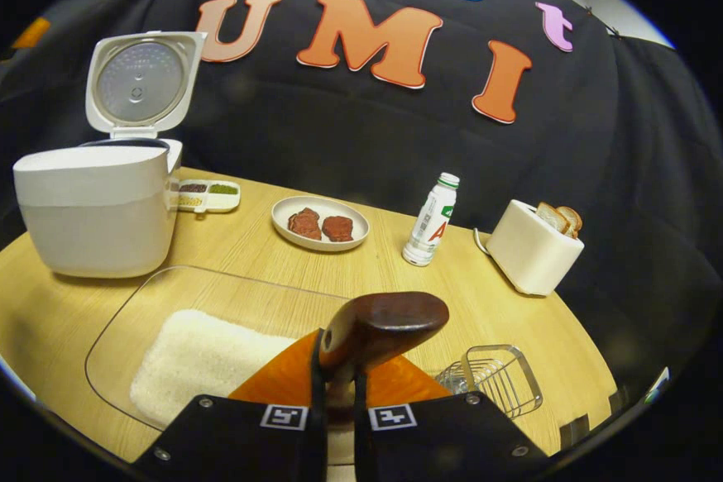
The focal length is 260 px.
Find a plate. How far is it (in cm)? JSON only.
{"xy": [332, 209], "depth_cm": 62.7}
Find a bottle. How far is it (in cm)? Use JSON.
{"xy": [435, 215], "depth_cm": 45.5}
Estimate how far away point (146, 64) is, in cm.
30.9
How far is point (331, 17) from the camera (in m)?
0.536
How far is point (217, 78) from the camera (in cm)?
63.6
